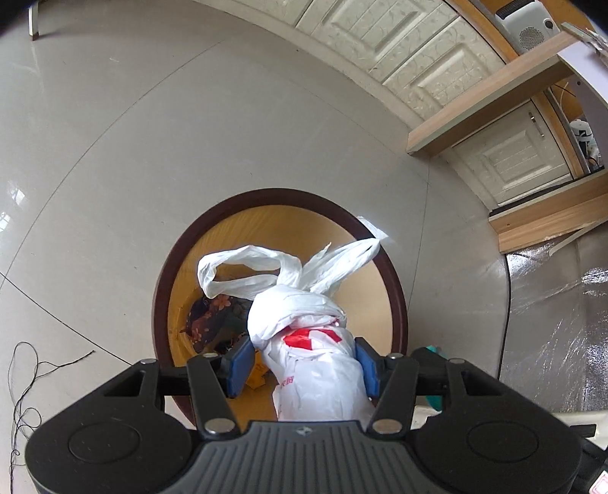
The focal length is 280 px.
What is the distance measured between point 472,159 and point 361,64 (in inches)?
20.98

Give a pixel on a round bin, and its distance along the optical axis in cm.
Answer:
[399,304], 29.8 cm

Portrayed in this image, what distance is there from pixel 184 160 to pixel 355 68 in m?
0.671

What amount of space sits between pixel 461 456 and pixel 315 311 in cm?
9.6

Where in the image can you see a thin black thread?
(27,380)

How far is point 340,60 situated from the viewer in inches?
28.87

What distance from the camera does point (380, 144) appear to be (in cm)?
76.7

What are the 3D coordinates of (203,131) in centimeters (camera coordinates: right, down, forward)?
(-21.0, -31.0, 51.7)

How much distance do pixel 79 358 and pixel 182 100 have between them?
0.561m

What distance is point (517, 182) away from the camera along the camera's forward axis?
83.4 centimetres

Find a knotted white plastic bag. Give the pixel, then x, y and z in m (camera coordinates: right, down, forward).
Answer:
(312,342), at (0.004, 0.029, 0.123)

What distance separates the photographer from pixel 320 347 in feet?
0.395

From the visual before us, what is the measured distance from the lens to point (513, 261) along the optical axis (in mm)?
984

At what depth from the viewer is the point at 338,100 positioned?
73.5 cm

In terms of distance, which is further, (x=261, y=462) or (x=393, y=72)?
(x=393, y=72)

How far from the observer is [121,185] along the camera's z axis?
41.8cm

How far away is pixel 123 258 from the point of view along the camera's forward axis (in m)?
0.401

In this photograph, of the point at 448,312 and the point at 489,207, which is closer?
the point at 448,312

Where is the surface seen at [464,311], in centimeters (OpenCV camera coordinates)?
(50.8, 10.6, 78.7)

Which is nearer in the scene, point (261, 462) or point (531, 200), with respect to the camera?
point (261, 462)
